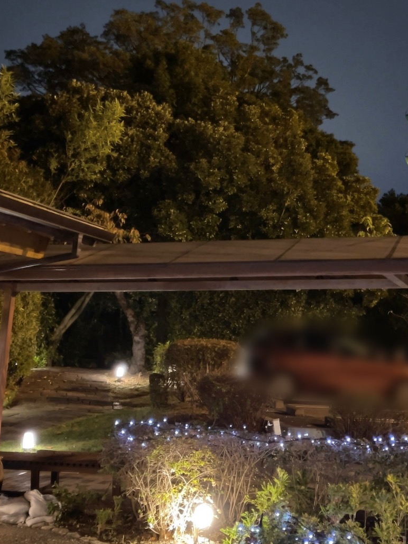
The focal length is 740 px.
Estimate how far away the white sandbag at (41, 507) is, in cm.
565.6
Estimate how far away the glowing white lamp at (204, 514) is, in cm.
503.9
